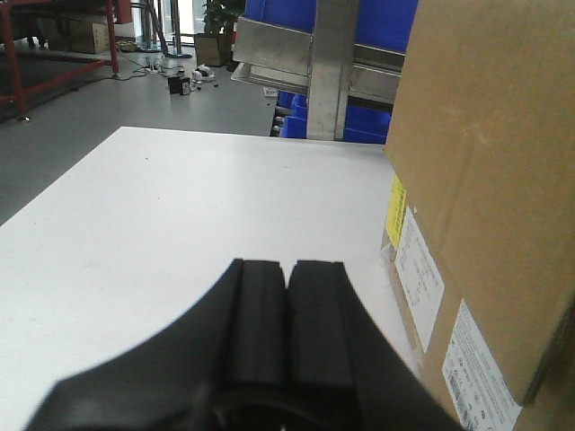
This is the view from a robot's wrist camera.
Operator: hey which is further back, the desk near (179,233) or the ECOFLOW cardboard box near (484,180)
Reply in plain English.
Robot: Between the desk near (179,233) and the ECOFLOW cardboard box near (484,180), the greater distance from the camera belongs to the desk.
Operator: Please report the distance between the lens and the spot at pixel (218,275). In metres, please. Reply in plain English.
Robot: The distance from the camera to the spot at pixel (218,275) comes out to 0.407 meters.
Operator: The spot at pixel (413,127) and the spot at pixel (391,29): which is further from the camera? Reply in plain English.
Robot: Between the spot at pixel (413,127) and the spot at pixel (391,29), the one lying at greater depth is the spot at pixel (391,29).
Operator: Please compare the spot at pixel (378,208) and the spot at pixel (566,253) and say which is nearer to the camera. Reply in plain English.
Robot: Between the spot at pixel (566,253) and the spot at pixel (378,208), the nearer to the camera turns out to be the spot at pixel (566,253).
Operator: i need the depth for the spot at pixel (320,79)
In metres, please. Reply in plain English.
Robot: Along the camera's viewing axis, the spot at pixel (320,79) is 0.727 meters out.
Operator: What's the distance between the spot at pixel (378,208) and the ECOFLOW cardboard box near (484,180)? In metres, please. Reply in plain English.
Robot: The distance separating the spot at pixel (378,208) and the ECOFLOW cardboard box near (484,180) is roughly 0.355 meters.
